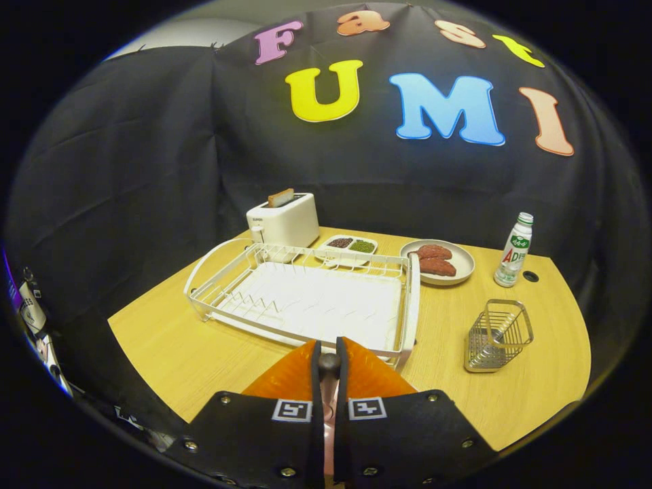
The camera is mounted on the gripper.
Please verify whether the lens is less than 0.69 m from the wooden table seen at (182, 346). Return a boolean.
true
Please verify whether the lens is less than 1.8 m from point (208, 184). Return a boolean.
true
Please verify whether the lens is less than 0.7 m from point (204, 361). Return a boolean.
true
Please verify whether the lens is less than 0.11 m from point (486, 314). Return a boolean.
false
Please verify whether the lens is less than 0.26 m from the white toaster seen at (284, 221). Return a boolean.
false
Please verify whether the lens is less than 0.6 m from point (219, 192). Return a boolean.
false
